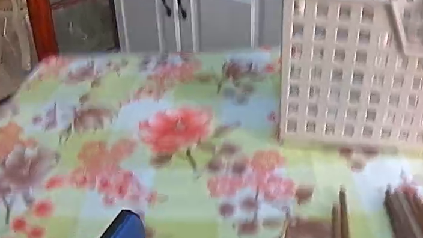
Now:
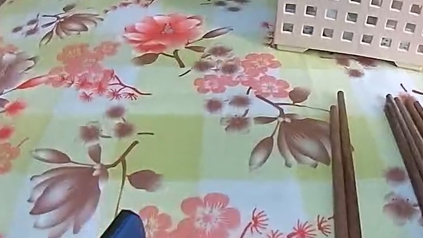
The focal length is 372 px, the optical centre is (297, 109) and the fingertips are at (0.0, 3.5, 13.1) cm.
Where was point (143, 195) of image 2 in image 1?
out of view
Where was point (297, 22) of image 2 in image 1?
[300, 121]
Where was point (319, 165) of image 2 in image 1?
out of view
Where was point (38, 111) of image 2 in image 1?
[65, 213]
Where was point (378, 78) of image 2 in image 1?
[379, 169]
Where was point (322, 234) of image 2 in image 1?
out of view
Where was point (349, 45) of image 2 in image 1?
[351, 140]
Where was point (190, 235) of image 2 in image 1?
out of view
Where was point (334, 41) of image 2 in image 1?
[336, 137]
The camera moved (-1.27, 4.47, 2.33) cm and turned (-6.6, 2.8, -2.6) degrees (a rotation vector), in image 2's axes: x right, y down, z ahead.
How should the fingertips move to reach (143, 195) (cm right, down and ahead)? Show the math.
Same point in image 1: out of view, so can't triangulate
Estimated depth ≈ 18.9 cm
Right of the camera ≈ -8.5 cm
Down from the camera ≈ 4.7 cm
From the fingertips = (right, down, depth) - fingertips = (-8.5, 4.7, 18.9) - (0.0, 3.5, 13.1) = (-8.5, 1.2, 5.8) cm
Between the fingers? no
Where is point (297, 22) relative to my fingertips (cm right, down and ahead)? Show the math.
Same point in image 1: (300, 121)
Lens distortion: small
Without the rotation = (300, 121) rotated by (6.6, -2.8, 2.6) degrees = (282, 78)
Parallax in y = 78 - 22 = 56 px
Pixels from centre = 78 - 109 = -31 px
Depth = (focal length × move down - pixels from centre × move ahead) / parallax = (372 × 4.47 - (-31) × 2.33) / 56 = (1662.84 - (-72.23)) / 56 = 1735.07 / 56 = 31.0 cm
Right of the camera ≈ 0.0 cm
Down from the camera ≈ -7.4 cm
From the fingertips = (right, down, depth) - fingertips = (0.0, -7.4, 31.0) - (0.0, 3.5, 13.1) = (0.0, -10.9, 17.9) cm
Between the fingers? no
